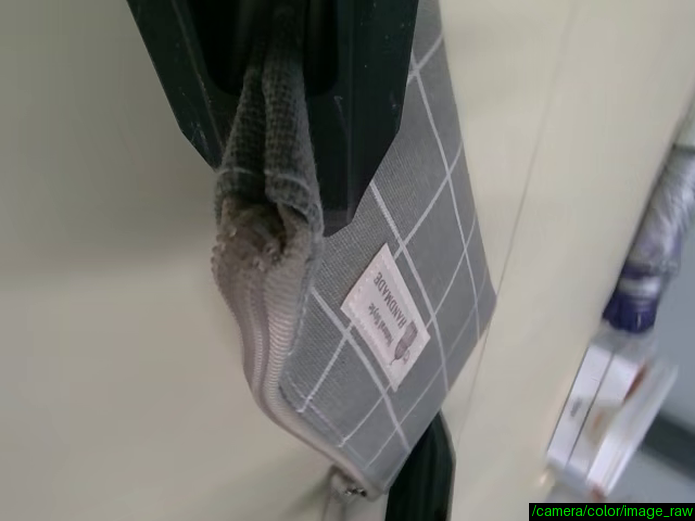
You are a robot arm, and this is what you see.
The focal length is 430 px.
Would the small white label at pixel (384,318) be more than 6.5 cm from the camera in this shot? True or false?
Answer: true
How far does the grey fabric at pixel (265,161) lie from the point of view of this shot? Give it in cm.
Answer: 5.6
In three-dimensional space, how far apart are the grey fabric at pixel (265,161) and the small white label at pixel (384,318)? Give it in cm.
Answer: 9.9
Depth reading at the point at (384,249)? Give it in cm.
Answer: 13.5
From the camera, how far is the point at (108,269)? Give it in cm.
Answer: 10.1
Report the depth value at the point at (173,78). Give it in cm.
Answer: 6.0
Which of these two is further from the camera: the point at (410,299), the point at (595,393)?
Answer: point at (595,393)
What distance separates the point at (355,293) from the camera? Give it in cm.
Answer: 12.9
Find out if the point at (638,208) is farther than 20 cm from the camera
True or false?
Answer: true
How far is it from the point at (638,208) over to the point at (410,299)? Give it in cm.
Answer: 42.2
